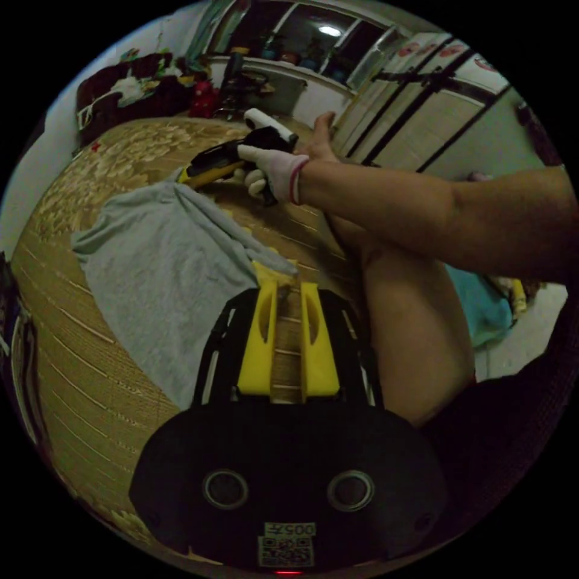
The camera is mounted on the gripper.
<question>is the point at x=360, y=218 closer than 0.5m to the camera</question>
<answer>yep</answer>
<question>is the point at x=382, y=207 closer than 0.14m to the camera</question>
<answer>nope</answer>
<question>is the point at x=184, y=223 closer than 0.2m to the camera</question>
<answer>nope</answer>
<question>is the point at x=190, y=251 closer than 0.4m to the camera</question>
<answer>yep</answer>
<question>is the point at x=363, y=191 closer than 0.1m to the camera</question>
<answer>nope</answer>
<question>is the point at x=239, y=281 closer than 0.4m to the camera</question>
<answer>yep</answer>
